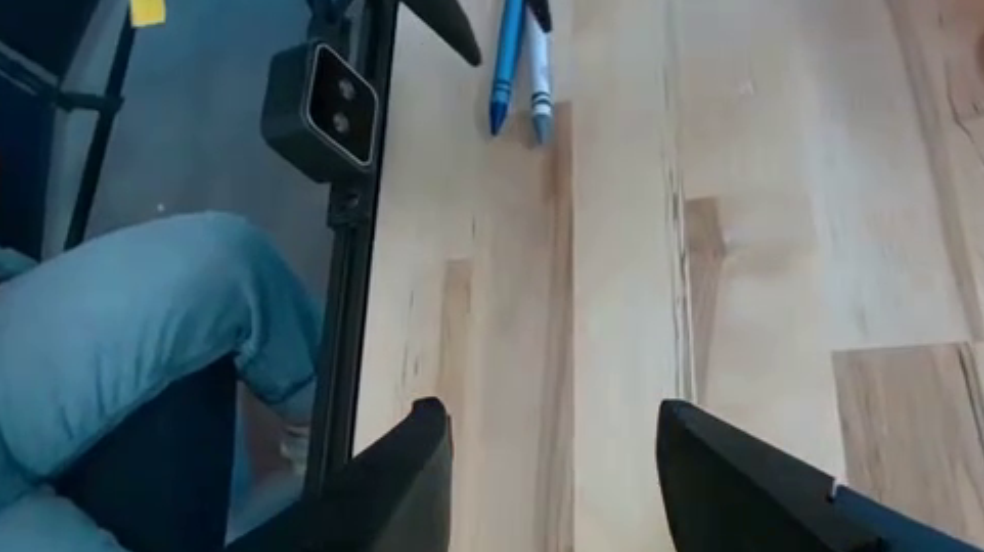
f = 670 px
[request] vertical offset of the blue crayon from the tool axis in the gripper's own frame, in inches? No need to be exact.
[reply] 2 inches up
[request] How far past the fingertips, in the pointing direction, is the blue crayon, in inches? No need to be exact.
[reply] 9 inches
